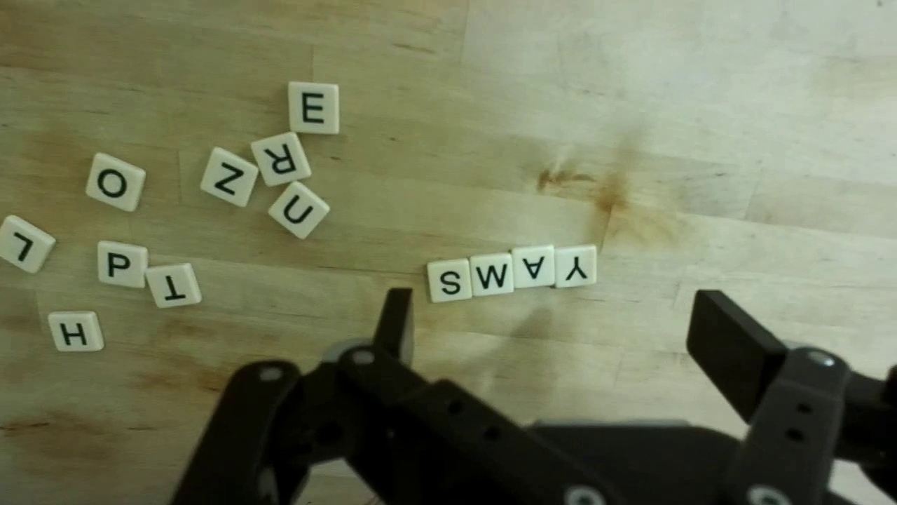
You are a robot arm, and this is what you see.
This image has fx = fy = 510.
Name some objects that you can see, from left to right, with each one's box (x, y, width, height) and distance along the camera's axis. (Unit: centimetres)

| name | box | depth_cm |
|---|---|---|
| white letter tile | [0, 215, 56, 59] | 21.2 |
| white letter tile | [48, 311, 56, 41] | 22.7 |
| white letter tile | [85, 153, 61, 59] | 20.5 |
| white letter tile | [97, 241, 52, 47] | 21.8 |
| white letter tile | [146, 264, 56, 45] | 22.2 |
| white letter tile | [200, 147, 59, 61] | 20.6 |
| white letter tile | [251, 132, 61, 55] | 20.4 |
| white letter tile | [268, 182, 62, 57] | 21.2 |
| white letter tile | [288, 82, 52, 53] | 19.7 |
| white letter tile | [427, 258, 45, 45] | 22.9 |
| white letter tile | [470, 252, 44, 45] | 22.8 |
| white letter tile | [512, 245, 43, 44] | 22.8 |
| white letter tile | [555, 245, 42, 43] | 22.9 |

